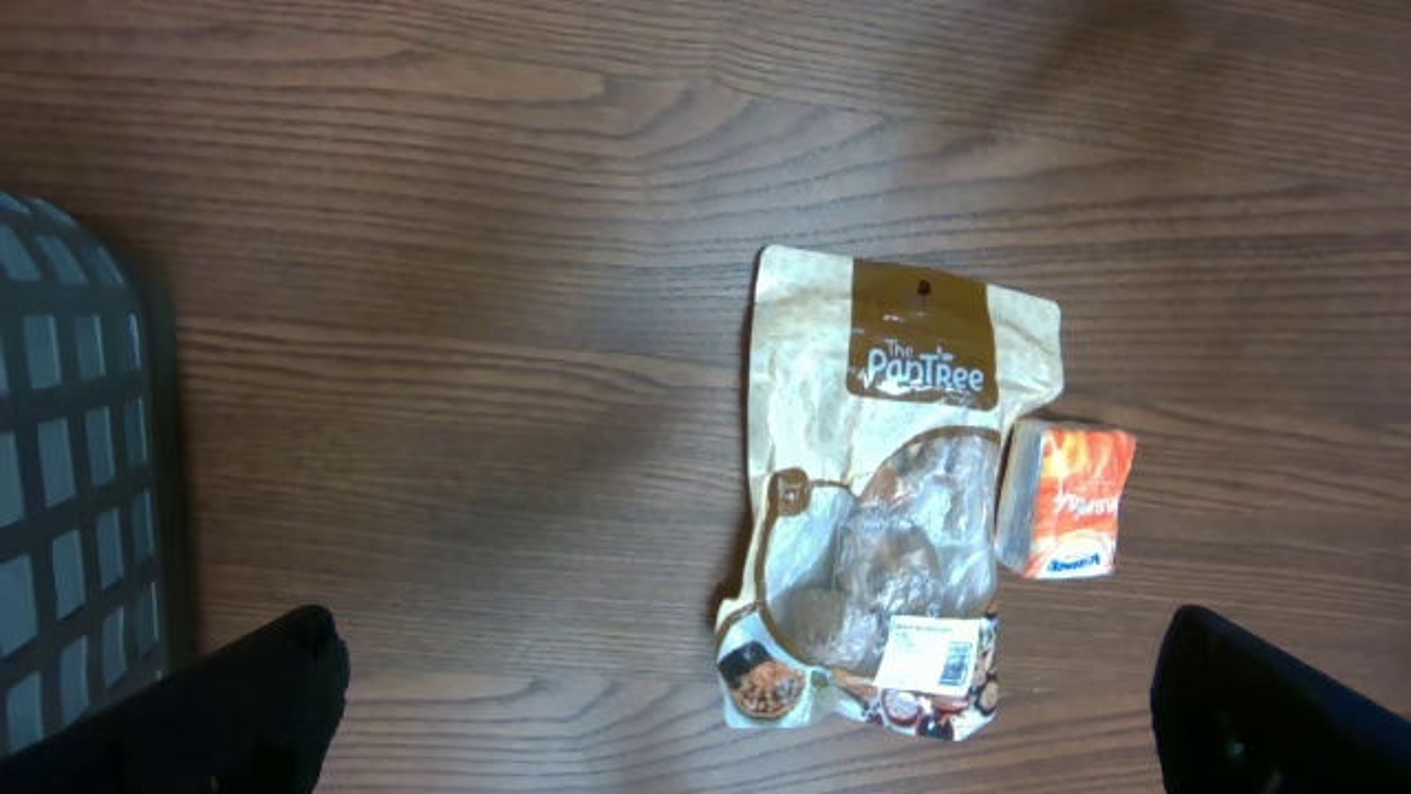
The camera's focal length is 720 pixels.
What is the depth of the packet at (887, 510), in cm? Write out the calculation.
Actual size: about 21.3 cm
Edge pixels: (863, 719), (916, 270)
Size in pixels = sqrt((916 - 863)^2 + (719 - 270)^2) = 452 px
Distance = focal length * actual size / size in pixels = 720 * 21.3 / 452 = 33.9 cm
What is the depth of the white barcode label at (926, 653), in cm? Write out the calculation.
Actual size: about 3.5 cm
Edge pixels: (922, 690), (931, 618)
Size in pixels = sqrt((931 - 922)^2 + (690 - 618)^2) = 73 px
Distance = focal length * actual size / size in pixels = 720 * 3.5 / 73 = 34.5 cm
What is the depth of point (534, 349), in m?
0.33
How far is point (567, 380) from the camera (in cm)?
33.1
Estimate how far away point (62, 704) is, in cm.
22.3
